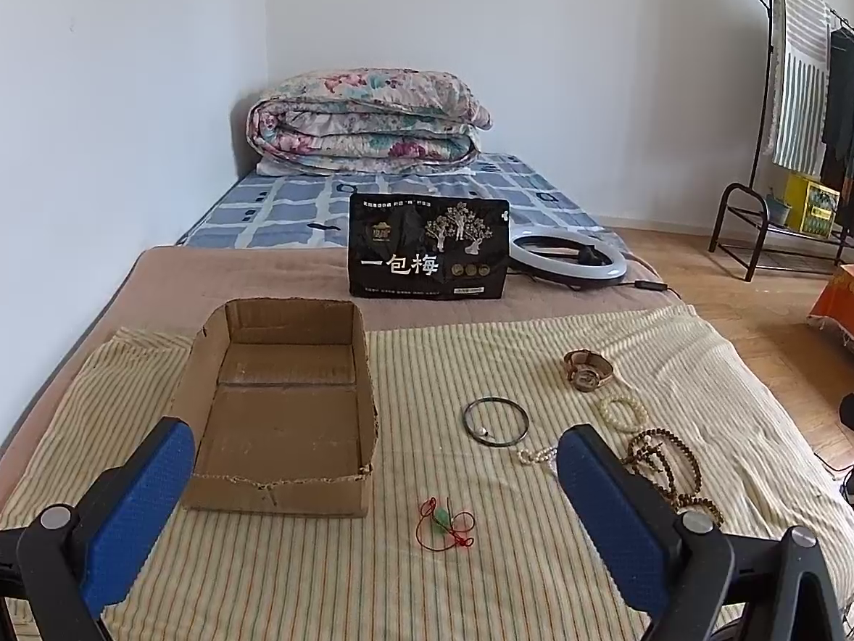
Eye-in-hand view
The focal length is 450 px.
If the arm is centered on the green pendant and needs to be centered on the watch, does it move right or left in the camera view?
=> right
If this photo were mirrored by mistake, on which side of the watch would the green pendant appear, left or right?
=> right
